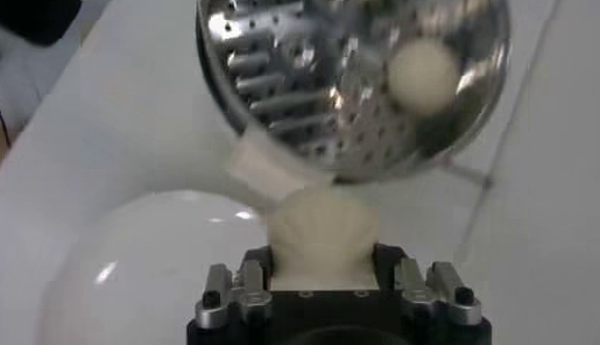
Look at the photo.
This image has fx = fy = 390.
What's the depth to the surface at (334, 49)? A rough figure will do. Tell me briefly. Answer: Somewhere near 40 centimeters.
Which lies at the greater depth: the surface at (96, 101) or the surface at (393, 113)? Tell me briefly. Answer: I'd go with the surface at (96, 101).
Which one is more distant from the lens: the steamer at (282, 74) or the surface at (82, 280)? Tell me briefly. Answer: That's the surface at (82, 280).
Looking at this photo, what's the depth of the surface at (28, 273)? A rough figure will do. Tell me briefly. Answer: That's 45 centimeters.
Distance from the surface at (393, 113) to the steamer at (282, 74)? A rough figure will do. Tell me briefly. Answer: Around 12 centimeters, point to point.
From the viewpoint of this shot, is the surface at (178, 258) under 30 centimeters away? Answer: no
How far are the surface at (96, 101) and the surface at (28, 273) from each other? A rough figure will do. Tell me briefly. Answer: Close to 22 centimeters.
